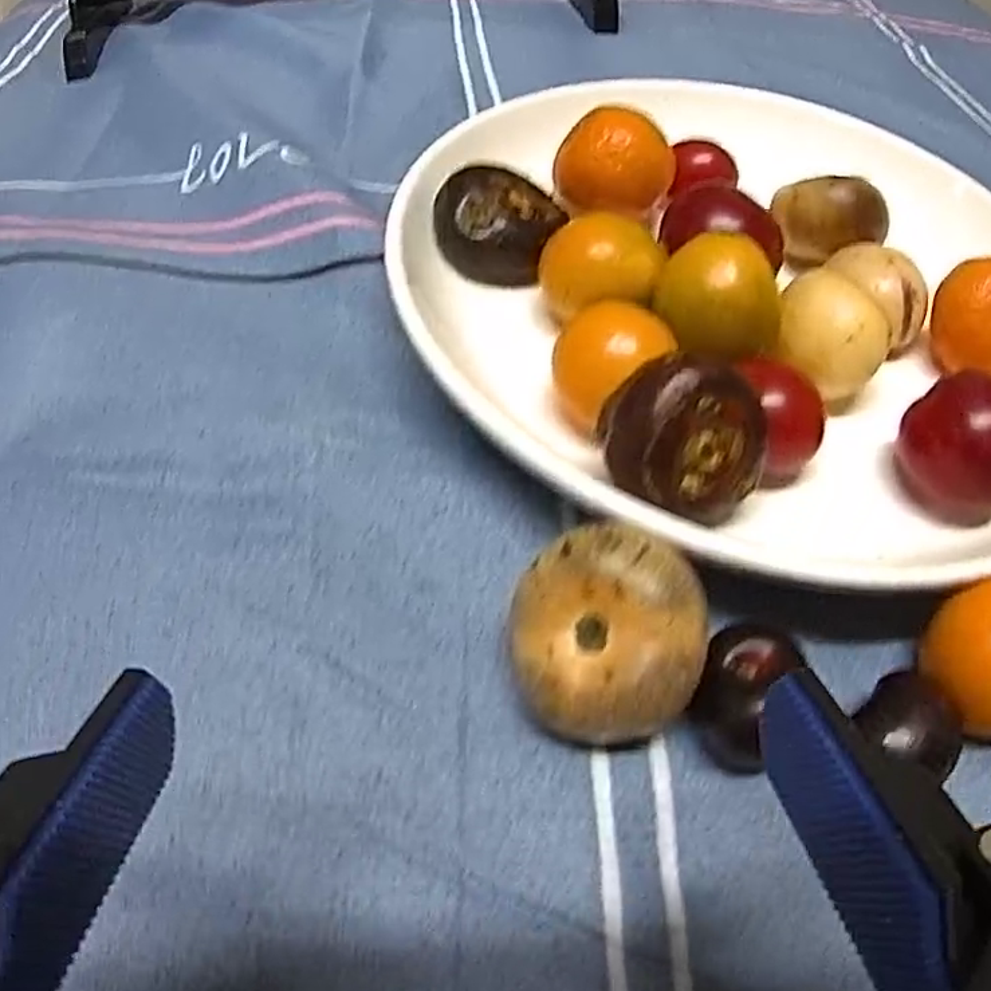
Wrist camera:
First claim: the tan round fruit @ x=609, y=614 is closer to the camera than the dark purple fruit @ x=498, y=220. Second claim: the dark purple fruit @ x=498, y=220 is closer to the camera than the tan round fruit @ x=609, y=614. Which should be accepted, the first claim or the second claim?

The first claim.

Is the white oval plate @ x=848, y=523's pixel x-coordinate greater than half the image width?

Yes.

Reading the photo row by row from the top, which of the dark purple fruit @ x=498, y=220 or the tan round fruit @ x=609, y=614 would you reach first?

The dark purple fruit.

